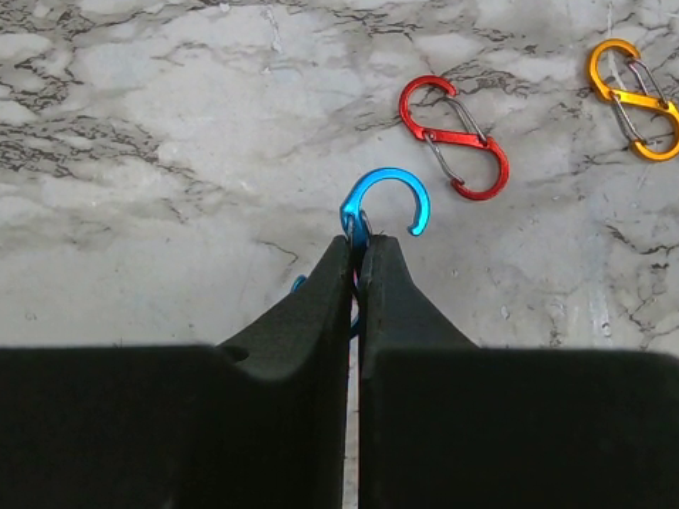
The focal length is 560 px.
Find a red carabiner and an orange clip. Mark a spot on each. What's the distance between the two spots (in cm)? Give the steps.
Red carabiner: pixel (433, 137), depth: about 20.1 cm
Orange clip: pixel (655, 101), depth: about 20.9 cm
Gap in the image plane: about 8.6 cm
Depth gap = 20.9 - 20.1 = 0.8 cm
Distance = sqrt(gap in the image plane^2 + depth gap^2) = sqrt(8.6^2 + 0.8^2) = 8.6 cm
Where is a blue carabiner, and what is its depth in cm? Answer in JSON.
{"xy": [354, 225], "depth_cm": 14.7}
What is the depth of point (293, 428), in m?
0.050
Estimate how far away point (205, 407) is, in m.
0.033
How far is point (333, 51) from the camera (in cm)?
20.4
